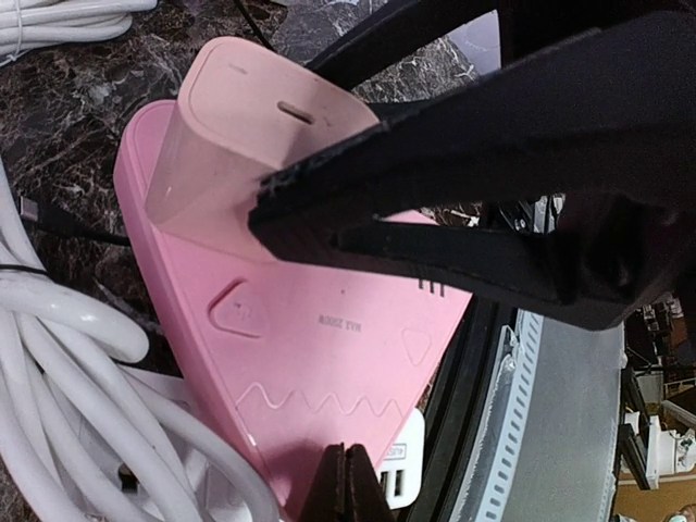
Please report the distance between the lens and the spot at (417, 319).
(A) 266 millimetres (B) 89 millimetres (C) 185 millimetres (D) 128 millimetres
(D)
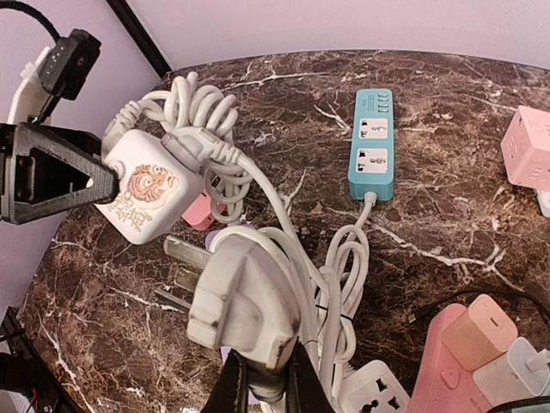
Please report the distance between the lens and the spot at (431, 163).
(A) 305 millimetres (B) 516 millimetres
(A)
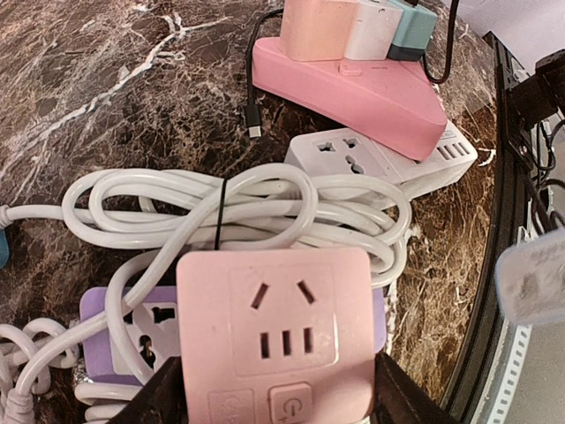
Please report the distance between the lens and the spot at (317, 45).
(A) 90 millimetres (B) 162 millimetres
(B)
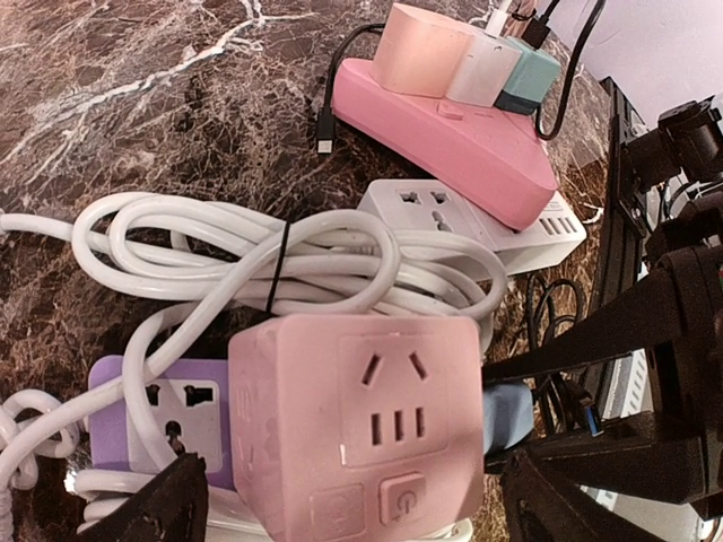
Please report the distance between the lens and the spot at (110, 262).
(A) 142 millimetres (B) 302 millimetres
(A)
